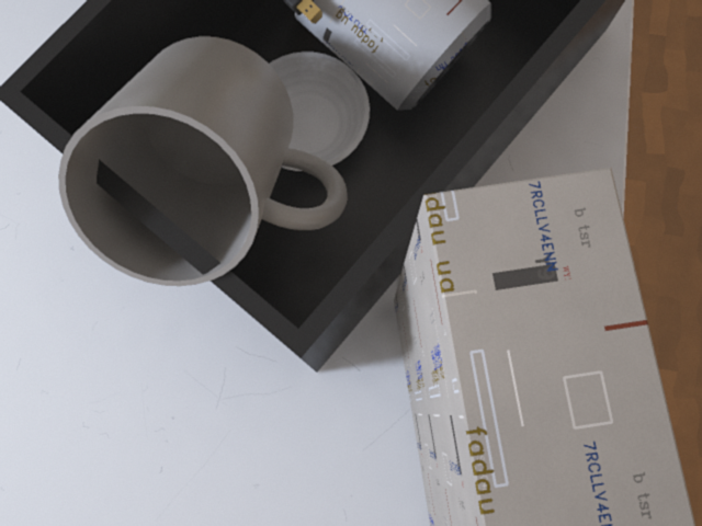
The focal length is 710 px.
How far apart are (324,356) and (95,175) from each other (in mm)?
157

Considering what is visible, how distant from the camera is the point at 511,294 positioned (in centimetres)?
22.1

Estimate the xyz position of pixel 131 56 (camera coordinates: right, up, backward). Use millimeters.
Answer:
(-124, 117, -404)

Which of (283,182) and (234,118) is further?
(283,182)

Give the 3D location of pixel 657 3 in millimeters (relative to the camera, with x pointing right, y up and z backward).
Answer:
(507, 429, -1180)

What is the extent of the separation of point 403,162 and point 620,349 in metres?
0.266

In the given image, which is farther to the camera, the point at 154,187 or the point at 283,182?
the point at 283,182

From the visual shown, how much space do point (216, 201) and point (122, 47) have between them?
98 mm

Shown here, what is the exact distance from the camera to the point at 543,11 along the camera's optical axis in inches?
18.98

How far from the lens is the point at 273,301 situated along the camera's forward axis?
1.458 ft

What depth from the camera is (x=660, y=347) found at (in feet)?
3.493

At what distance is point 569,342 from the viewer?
0.217 meters

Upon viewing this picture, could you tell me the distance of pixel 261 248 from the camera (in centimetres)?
45.2

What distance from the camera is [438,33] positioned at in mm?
392

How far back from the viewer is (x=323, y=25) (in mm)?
414

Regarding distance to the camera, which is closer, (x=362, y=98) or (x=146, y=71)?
(x=146, y=71)

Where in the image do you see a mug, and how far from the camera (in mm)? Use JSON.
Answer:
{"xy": [191, 161], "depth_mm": 407}

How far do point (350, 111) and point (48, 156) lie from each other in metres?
0.201
